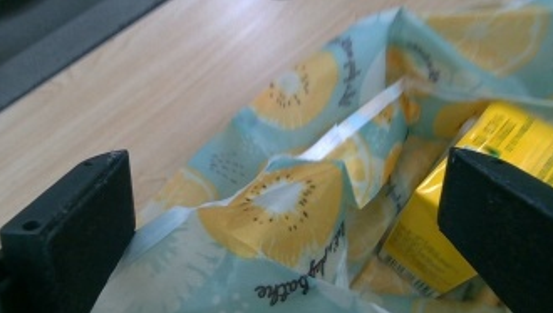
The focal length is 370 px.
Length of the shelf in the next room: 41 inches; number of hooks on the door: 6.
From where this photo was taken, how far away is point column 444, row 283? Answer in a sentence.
It's roughly 0.199 meters from the lens.
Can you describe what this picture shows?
Between two dark gripper fingers, an open plastic-looking bag printed with yellow fruit slices lies on a light wood-grain surface with a yellow box inside it.
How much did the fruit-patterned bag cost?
I can't tell from the photo what it cost.
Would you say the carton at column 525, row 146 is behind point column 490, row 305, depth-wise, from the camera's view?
no
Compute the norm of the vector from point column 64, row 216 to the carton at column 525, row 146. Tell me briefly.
Around 0.175 meters.
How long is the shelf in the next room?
The shelf in the next room is 41 inches long.
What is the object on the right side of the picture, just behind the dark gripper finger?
It is a yellow box with a barcode on it.
